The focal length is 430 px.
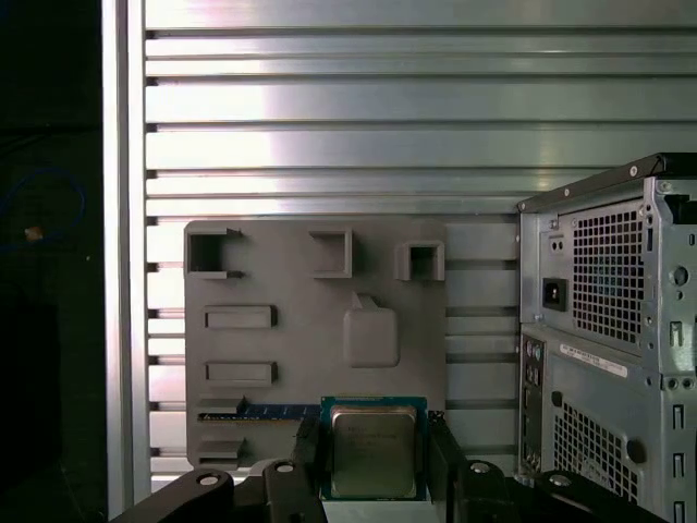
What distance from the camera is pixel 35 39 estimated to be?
48.20 inches

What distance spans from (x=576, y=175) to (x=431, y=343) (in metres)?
0.19

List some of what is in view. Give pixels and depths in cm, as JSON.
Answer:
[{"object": "white sticker", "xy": [594, 360], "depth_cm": 24.8}, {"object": "cpu", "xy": [374, 449], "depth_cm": 14.9}]

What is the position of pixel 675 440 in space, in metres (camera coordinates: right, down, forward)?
(0.149, 0.079, 0.195)

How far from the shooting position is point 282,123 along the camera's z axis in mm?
369

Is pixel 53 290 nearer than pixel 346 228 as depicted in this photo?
No

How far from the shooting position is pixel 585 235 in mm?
287

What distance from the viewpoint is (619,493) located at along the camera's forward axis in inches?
8.98

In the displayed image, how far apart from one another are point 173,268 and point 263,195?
100 millimetres

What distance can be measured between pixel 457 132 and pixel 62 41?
1.36 metres

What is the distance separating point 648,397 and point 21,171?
5.022 ft

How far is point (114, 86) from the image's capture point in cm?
36.6

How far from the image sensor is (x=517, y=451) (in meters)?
0.37

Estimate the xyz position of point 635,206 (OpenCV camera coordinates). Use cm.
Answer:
(15.7, -3.3, 23.3)

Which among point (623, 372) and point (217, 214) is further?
point (217, 214)

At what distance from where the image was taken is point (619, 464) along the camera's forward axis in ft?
0.75

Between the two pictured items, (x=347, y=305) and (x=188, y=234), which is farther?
(x=347, y=305)

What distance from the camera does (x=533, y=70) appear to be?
0.37 meters
